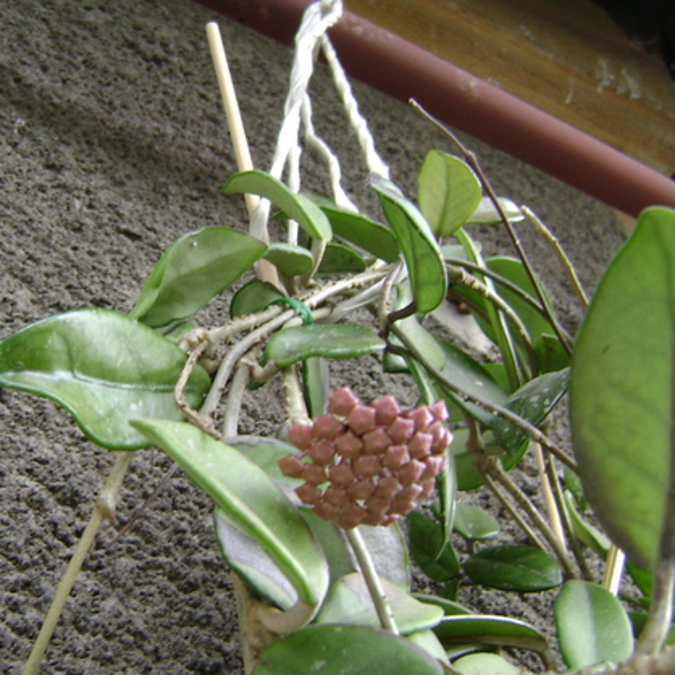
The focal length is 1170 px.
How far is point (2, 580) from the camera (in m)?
0.549
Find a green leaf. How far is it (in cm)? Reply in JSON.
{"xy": [674, 393], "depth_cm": 37.4}
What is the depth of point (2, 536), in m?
0.561
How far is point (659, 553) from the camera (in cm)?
38.1
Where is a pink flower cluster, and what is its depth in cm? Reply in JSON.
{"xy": [367, 459], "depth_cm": 38.5}
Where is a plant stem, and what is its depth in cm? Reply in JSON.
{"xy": [58, 601], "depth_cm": 42.3}
